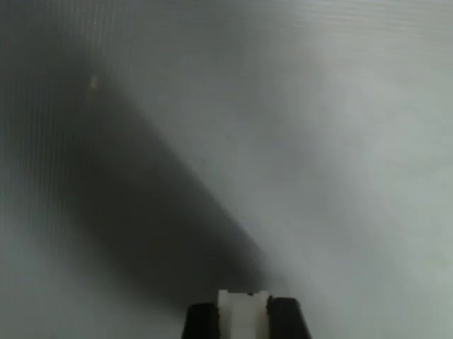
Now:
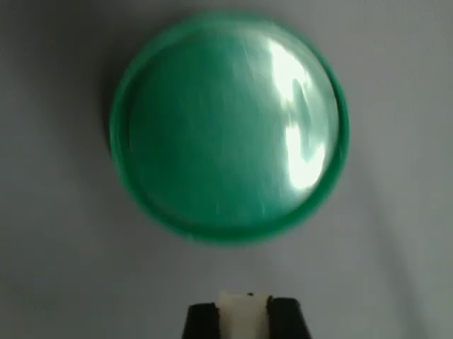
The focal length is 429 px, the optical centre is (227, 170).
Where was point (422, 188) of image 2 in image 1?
out of view
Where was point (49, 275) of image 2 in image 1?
out of view
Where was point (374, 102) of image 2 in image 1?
out of view
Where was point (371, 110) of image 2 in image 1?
out of view
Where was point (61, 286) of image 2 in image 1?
out of view
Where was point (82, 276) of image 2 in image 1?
out of view
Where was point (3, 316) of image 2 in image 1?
out of view
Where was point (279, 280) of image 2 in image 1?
out of view
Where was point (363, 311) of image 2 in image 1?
out of view
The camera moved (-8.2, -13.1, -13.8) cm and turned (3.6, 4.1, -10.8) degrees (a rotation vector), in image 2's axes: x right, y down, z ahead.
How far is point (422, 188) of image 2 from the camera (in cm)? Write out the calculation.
Match in image 1: out of view, so can't triangulate
Depth ≈ 18.1 cm
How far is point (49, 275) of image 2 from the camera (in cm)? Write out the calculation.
Match in image 1: out of view, so can't triangulate
Depth ≈ 19.2 cm
